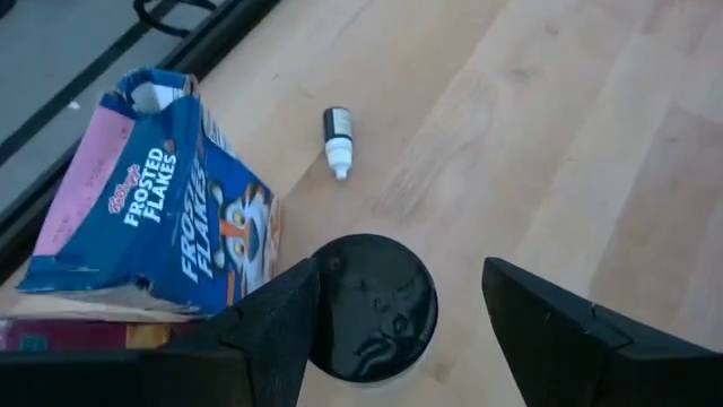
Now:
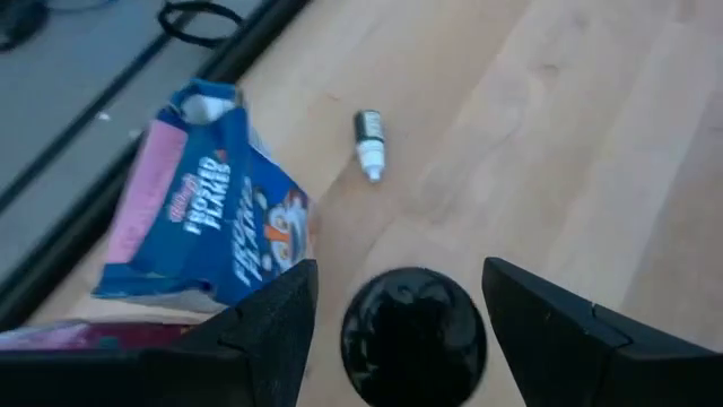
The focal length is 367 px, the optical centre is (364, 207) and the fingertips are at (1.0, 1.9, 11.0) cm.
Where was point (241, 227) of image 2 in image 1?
[191, 222]
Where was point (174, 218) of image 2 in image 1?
[112, 210]
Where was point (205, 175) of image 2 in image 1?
[149, 166]
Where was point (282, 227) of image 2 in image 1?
[240, 223]
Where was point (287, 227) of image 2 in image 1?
[245, 223]
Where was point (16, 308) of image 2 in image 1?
out of view
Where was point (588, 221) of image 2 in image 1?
[551, 224]
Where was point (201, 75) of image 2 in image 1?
[165, 64]
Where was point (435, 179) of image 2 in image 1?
[403, 179]
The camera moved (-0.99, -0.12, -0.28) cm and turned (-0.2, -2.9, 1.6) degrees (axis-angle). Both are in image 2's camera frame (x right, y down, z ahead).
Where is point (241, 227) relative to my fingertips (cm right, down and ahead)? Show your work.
Same point in image 1: (191, 222)
Lens distortion: small
With the camera's turn undone = (191, 222) rotated by (0.2, 2.9, -1.6) degrees = (214, 225)
Parallax in x = 214 - 241 = -27 px
Pixels from centre = 214 - 364 = -150 px
Depth = (focal length * move right - pixels from centre * move ahead) / parallax = (367 * (-0.99) - (-150) * (-0.28)) / (-27) = (-363.33 - 42) / (-27) = -405.33 / (-27) = 15.0 cm
Right of the camera = (x - centre x) * depth / focal length = (241 - 364) * 15.0 / 367 = -5.0 cm
Down from the camera = (y - centre y) * depth / focal length = (227 - 207) * 15.0 / 367 = 0.8 cm
Offset = (right, down, depth) - fingertips = (-5.0, 0.8, 15.0) - (1.0, 1.9, 11.0) = (-6.0, -1.1, 4.0) cm
Between the fingers? no
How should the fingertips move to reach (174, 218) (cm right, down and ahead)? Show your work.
Same point in image 1: (112, 210)
Lens distortion: small
With the camera's turn undone = (112, 210) rotated by (0.2, 2.9, -1.6) degrees = (139, 215)
Parallax in x = 139 - 174 = -35 px
Pixels from centre = 139 - 364 = -225 px
Depth = (focal length * move right - pixels from centre * move ahead) / parallax = (367 * (-0.99) - (-225) * (-0.28)) / (-35) = (-363.33 - 63) / (-35) = -426.33 / (-35) = 12.2 cm
Right of the camera = (x - centre x) * depth / focal length = (174 - 364) * 12.2 / 367 = -6.3 cm
Down from the camera = (y - centre y) * depth / focal length = (218 - 207) * 12.2 / 367 = 0.4 cm
Offset = (right, down, depth) - fingertips = (-6.3, 0.4, 12.2) - (1.0, 1.9, 11.0) = (-7.3, -1.5, 1.2) cm
Between the fingers? no
